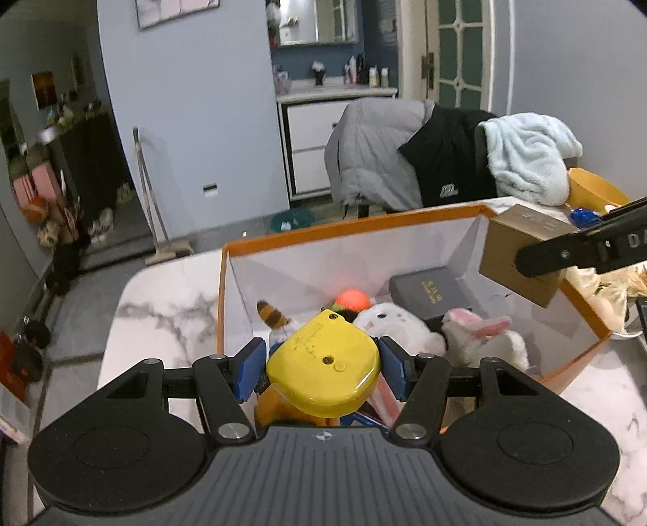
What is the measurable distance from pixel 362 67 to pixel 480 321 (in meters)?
2.06

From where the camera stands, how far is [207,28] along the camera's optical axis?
1.01 meters

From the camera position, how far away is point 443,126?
666 mm

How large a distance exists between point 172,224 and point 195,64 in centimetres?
89.1

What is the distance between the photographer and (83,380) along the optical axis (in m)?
0.97

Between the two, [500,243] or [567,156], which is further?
[567,156]

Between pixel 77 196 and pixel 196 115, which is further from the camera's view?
pixel 77 196

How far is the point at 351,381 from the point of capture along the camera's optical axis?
11.2cm

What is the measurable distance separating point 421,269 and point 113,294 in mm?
1665

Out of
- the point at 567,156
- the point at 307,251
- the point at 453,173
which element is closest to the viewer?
the point at 307,251

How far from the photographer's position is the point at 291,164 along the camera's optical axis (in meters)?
1.65

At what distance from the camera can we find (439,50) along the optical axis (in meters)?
1.22

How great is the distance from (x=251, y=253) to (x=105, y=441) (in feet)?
0.74

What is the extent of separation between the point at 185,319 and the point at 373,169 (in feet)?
2.09

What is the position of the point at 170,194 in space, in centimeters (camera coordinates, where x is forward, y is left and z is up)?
(146.2, 81.9, 40.8)

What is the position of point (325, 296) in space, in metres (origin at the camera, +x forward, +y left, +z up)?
(0.318, -0.005, -0.028)

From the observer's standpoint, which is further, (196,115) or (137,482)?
(196,115)

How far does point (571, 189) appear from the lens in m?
0.45

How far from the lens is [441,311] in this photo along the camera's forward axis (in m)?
0.28

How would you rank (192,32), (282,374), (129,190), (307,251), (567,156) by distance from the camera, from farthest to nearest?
1. (129,190)
2. (192,32)
3. (567,156)
4. (307,251)
5. (282,374)

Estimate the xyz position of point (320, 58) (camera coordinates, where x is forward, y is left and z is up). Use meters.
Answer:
(1.654, 0.003, 1.405)

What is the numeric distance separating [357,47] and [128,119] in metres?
1.54

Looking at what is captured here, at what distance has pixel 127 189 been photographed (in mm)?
2468
